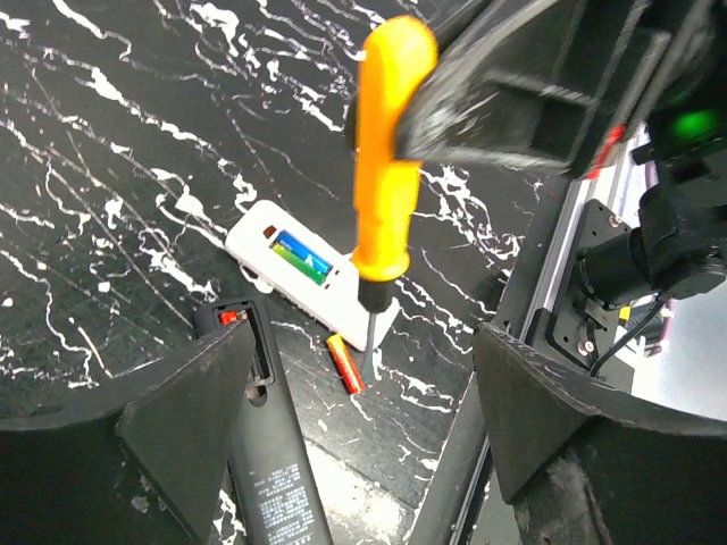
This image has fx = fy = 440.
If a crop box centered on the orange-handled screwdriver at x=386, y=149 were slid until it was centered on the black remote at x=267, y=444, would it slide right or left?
Left.

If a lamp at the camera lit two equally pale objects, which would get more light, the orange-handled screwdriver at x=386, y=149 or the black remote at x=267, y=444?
The orange-handled screwdriver.

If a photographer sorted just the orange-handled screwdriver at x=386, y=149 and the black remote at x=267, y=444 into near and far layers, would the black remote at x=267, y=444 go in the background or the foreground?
The background.

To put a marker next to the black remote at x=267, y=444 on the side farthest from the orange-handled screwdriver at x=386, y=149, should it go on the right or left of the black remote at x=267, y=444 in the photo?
Left.

